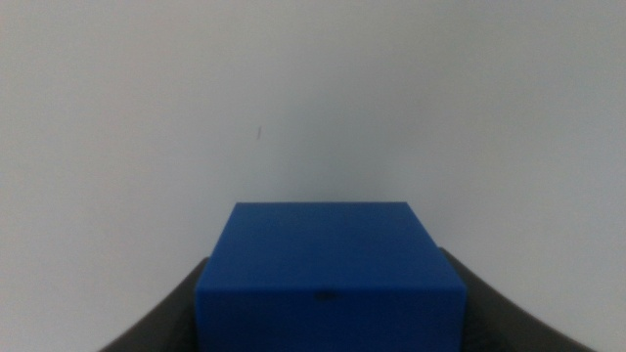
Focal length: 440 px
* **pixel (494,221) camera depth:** 15.8 cm
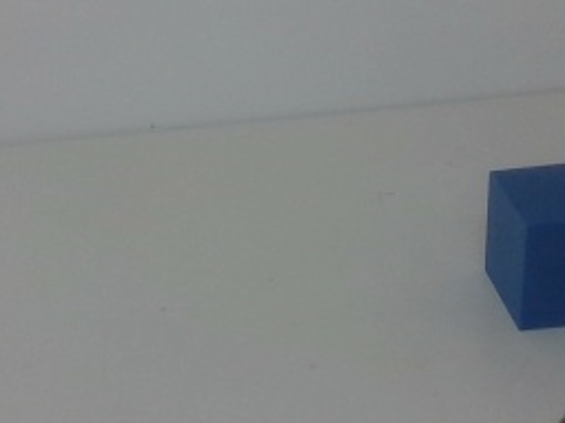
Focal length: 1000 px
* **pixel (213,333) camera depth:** 42.4 cm
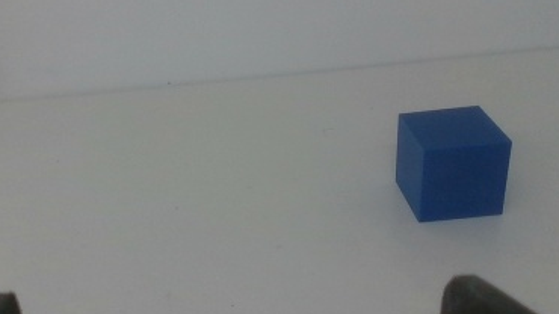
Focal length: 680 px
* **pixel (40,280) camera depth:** 38.3 cm
